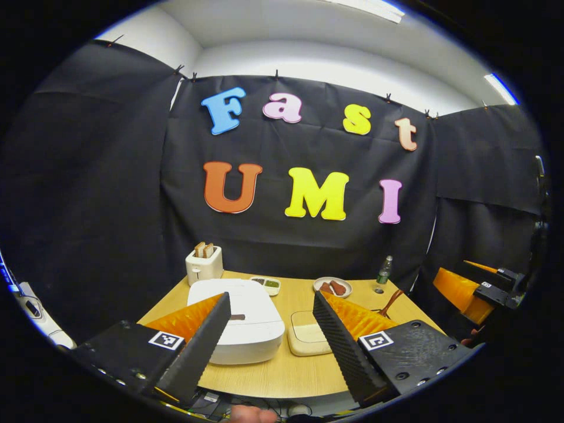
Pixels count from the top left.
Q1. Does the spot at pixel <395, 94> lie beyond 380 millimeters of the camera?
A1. Yep.

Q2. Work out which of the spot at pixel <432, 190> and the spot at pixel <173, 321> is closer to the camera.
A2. The spot at pixel <173, 321>.

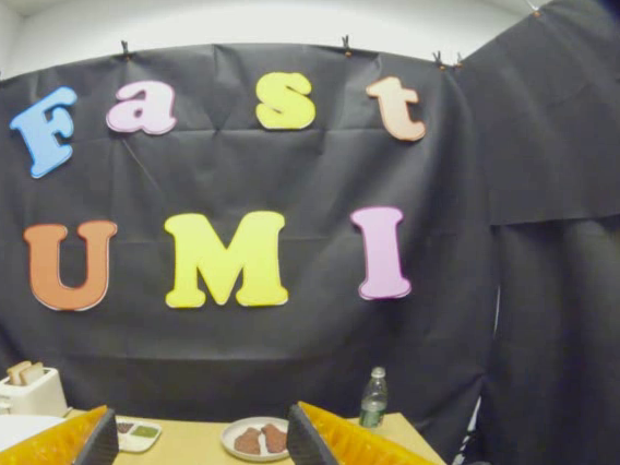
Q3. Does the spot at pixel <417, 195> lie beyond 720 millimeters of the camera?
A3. Yep.

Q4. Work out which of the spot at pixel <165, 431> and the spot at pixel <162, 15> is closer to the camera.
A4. The spot at pixel <165, 431>.

